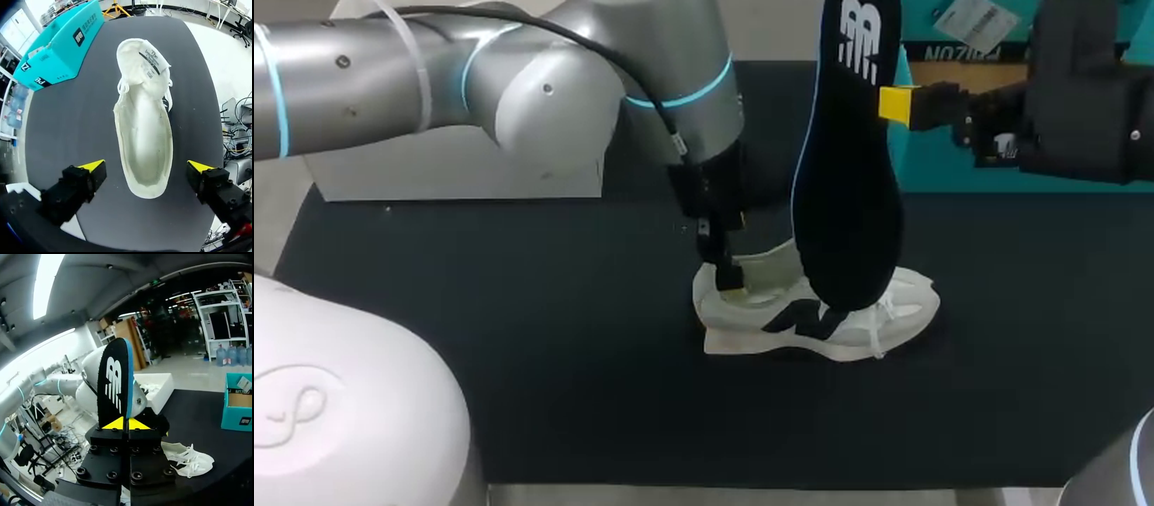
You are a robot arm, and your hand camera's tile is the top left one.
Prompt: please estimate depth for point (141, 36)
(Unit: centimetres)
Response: The depth is 29.7 cm.

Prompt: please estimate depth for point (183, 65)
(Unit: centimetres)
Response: The depth is 24.7 cm.

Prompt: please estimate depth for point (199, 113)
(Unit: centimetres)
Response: The depth is 21.8 cm.

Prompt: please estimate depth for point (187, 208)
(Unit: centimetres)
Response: The depth is 18.2 cm.

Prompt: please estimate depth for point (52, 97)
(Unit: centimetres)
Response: The depth is 31.9 cm.

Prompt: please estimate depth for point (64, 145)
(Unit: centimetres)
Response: The depth is 27.3 cm.

